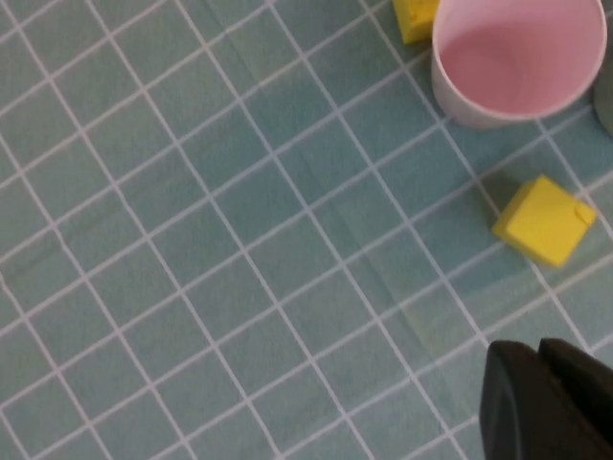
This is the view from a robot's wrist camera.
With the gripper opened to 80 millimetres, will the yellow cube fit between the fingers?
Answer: yes
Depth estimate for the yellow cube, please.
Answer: approx. 319 millimetres
